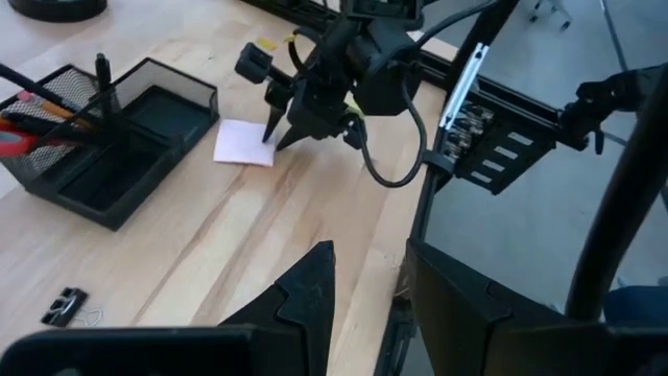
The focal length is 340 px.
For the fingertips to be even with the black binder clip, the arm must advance 0.14 meters.
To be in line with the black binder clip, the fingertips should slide 0.25 meters left.
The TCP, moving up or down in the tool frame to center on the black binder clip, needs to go 0.15 meters down.
